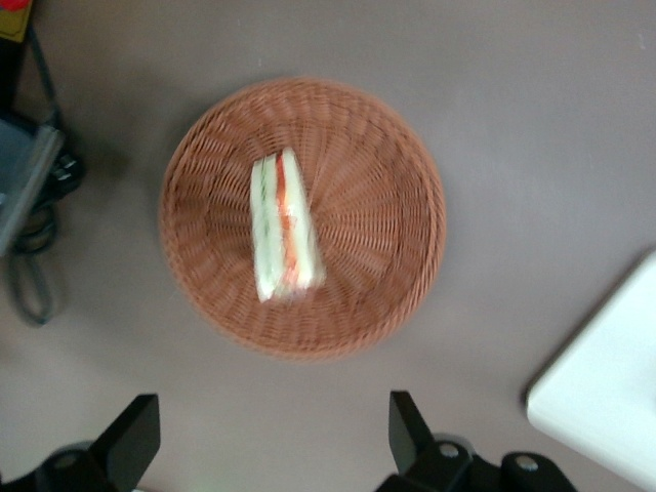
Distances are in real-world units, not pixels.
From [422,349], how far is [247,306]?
0.737 ft

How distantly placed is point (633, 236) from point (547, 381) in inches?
8.02

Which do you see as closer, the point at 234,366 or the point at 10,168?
the point at 10,168

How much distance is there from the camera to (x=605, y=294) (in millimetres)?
472

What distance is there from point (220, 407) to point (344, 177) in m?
0.35

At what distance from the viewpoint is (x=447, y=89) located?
0.41 m

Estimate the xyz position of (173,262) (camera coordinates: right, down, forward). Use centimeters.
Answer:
(-16.8, 1.2, 42.3)

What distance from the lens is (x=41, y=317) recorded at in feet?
1.66

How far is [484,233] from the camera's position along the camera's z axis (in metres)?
0.46

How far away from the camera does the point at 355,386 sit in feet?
1.71

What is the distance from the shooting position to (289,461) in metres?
0.56

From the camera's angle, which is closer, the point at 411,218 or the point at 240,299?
the point at 411,218

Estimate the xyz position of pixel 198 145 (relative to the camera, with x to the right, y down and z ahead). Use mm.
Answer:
(-130, -104, 389)

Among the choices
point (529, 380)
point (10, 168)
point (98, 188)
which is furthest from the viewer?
point (529, 380)

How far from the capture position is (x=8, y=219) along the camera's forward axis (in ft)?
1.26

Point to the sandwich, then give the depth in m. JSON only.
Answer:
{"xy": [282, 228], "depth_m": 0.363}

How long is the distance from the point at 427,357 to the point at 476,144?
0.26 m

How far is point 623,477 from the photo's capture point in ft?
1.79
